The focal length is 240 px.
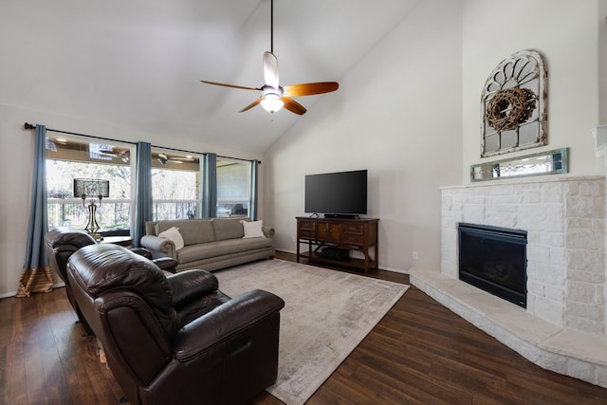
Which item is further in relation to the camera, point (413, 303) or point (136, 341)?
point (413, 303)

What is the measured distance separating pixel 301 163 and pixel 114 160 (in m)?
3.45

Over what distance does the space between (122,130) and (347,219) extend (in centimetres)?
407

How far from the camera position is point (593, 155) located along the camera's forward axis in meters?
1.98

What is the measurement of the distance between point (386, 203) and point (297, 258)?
1.99 m

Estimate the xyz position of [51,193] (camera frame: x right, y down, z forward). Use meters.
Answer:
(-3.62, -0.14, 3.44)

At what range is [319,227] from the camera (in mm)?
4438

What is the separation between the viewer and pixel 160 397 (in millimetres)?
1015

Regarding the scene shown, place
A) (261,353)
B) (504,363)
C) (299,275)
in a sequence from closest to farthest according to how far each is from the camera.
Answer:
(261,353) < (504,363) < (299,275)

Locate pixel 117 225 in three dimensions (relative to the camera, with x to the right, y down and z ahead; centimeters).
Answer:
(-317, 39, 407)

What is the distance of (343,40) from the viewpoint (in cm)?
401

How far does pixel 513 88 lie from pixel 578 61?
53 centimetres

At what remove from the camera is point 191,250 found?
12.3ft

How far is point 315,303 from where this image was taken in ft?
9.27

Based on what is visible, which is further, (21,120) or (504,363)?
(21,120)

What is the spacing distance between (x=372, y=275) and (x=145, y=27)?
177 inches

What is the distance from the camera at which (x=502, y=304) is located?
7.78 feet

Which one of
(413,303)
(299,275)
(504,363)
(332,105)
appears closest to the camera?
(504,363)

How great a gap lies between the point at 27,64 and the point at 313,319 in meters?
4.32

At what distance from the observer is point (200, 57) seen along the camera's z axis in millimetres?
3375

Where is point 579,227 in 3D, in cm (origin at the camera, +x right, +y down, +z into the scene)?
(220, 20, 192)

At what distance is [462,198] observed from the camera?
3049 mm

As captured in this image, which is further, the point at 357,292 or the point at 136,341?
the point at 357,292
